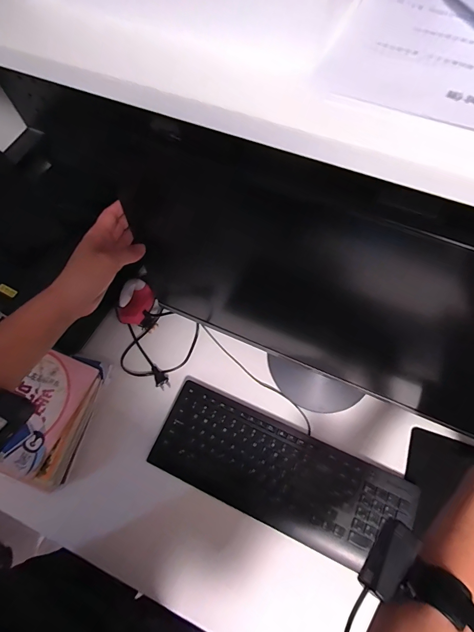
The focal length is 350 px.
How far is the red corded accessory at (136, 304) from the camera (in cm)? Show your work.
Opposite edges: (136, 278), (136, 325)
Actual span ~ 8.8 cm
Apparent span = 325 - 278 = 47 px
Distance = focal length * actual span / apparent span = 350 * 8.8 / 47 = 65.5 cm
